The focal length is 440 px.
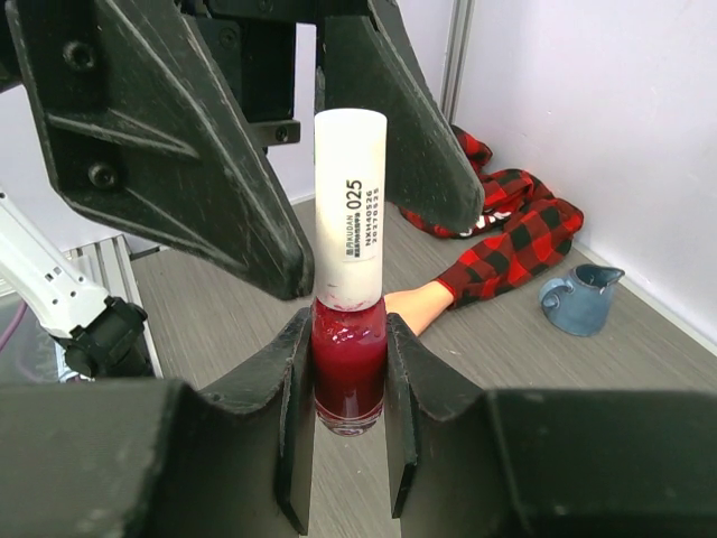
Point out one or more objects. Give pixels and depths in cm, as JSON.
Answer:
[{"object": "red polish bottle", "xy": [348, 376], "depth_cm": 10.7}, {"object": "small paper label", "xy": [355, 225], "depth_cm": 9.3}, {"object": "cap", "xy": [348, 203], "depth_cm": 9.1}]

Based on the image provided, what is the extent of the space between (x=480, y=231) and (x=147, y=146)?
2.430 ft

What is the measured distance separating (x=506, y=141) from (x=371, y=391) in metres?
0.877

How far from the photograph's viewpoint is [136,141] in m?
0.104

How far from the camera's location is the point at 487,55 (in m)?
0.844

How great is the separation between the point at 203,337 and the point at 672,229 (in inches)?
28.42

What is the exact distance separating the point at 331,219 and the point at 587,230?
0.813 m

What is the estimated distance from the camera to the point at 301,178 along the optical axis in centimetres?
92.0

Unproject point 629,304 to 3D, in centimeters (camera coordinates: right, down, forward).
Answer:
(42.8, 5.7, 69.3)

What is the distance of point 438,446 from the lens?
53mm

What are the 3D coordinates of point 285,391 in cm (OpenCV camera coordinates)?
(-1.4, 2.2, 8.0)

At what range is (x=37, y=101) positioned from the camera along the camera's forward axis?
0.104 m

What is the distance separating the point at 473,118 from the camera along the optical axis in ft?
3.098

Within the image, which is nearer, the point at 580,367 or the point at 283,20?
the point at 283,20

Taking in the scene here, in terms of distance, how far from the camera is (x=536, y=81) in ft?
2.535

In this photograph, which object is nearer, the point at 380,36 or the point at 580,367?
the point at 380,36

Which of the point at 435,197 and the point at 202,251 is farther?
the point at 435,197

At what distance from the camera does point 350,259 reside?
0.097 m
